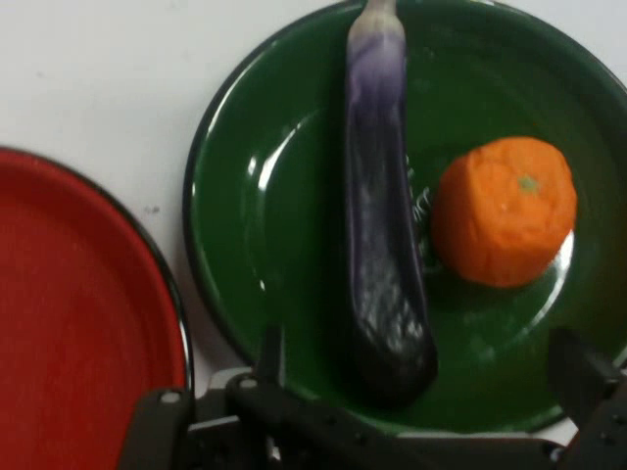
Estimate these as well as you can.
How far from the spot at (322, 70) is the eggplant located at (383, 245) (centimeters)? 11.0 centimeters
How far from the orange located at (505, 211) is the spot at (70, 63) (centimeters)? 24.8 centimeters
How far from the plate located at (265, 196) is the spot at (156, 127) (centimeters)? 7.4 centimeters
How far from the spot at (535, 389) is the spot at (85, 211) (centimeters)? 21.8 centimeters
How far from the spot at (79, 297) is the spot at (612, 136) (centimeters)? 27.2 centimeters
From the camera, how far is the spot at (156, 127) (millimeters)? 321 millimeters
